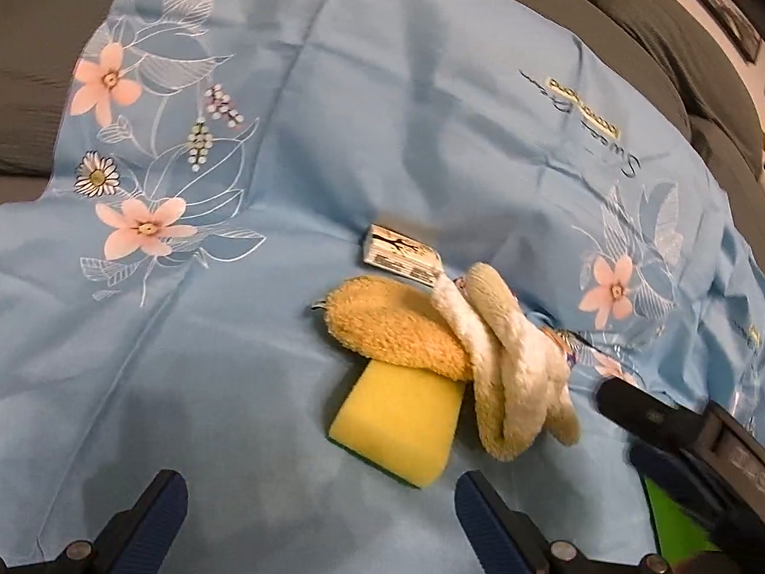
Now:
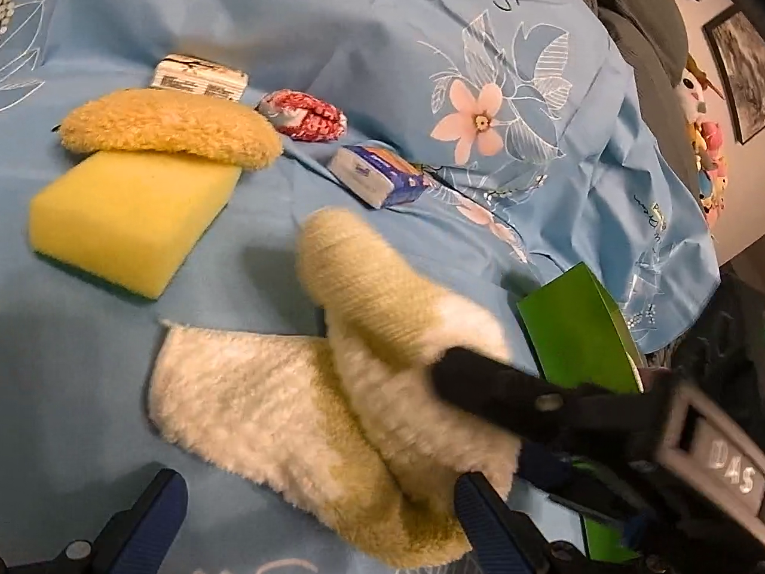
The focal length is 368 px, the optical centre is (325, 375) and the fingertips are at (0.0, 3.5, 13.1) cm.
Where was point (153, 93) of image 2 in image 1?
[397, 297]
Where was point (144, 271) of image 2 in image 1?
[422, 472]
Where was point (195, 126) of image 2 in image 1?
[449, 359]
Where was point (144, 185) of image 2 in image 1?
[418, 403]
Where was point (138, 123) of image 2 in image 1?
[409, 349]
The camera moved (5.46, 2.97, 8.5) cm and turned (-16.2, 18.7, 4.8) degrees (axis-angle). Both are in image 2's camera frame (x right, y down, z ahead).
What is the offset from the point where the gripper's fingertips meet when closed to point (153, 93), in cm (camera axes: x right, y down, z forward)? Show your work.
In image 1: (397, 297)
Lens distortion: too large to triangulate
Depth ≈ 12.6 cm
Right of the camera ≈ -8.5 cm
Down from the camera ≈ -13.9 cm
Offset = (right, down, depth) - fingertips = (-8.5, -13.9, 12.6) - (0.0, 3.5, 13.1) = (-8.5, -17.4, -0.5) cm
If I closed now, would that point be between the fingertips? no
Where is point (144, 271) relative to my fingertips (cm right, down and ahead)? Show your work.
In image 1: (422, 472)
Lens distortion: too large to triangulate
Depth ≈ 11.2 cm
Right of the camera ≈ -6.2 cm
Down from the camera ≈ -3.6 cm
Offset = (right, down, depth) - fingertips = (-6.2, -3.6, 11.2) - (0.0, 3.5, 13.1) = (-6.2, -7.1, -1.9) cm
If I closed now, would that point be between the fingertips? no
